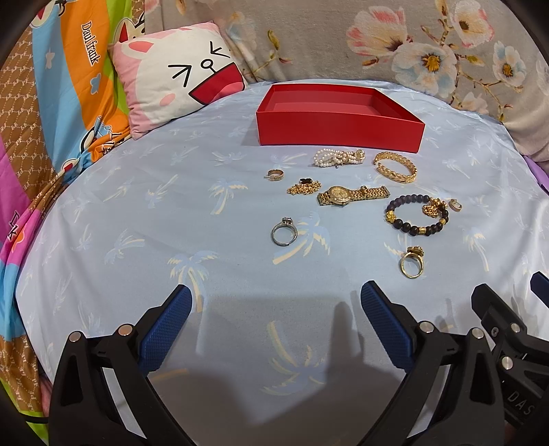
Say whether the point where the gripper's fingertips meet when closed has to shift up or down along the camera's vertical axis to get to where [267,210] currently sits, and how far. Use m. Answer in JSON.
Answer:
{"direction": "up", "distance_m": 0.046}

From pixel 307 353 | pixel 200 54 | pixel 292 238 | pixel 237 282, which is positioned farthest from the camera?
pixel 200 54

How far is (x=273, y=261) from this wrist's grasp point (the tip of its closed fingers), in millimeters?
23

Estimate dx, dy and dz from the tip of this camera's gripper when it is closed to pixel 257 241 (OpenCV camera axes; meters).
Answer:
(-0.013, -0.020, 0.035)

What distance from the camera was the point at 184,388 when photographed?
89 millimetres

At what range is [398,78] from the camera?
0.446 meters

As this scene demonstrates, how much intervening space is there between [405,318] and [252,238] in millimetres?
125

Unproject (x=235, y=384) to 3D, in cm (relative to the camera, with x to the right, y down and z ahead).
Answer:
(-2.2, 9.2, 9.3)

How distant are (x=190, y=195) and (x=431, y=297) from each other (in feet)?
0.794

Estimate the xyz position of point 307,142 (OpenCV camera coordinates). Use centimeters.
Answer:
(4.4, -11.0, 27.1)

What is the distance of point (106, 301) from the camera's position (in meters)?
0.128

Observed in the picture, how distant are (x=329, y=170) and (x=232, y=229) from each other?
127 mm

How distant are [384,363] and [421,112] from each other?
53.6 cm

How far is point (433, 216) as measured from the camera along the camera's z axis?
6.55 inches

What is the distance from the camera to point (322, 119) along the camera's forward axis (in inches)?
9.56

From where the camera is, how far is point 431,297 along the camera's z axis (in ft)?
0.377

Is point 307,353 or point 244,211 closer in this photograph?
point 307,353

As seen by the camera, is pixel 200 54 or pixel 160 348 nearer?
pixel 160 348

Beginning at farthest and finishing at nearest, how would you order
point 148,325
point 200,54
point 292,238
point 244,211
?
point 200,54 > point 244,211 > point 292,238 > point 148,325

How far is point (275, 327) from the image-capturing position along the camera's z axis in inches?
4.62

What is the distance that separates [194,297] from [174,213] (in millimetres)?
99

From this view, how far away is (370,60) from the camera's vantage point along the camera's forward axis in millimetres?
431

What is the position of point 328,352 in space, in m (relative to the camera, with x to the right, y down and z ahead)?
(0.031, 0.075, 0.103)

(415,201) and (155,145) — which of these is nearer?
(415,201)

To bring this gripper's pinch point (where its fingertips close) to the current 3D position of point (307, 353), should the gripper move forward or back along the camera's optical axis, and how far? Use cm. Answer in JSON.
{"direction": "back", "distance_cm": 2.6}

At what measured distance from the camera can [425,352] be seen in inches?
1.95

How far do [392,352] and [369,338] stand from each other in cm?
4.0
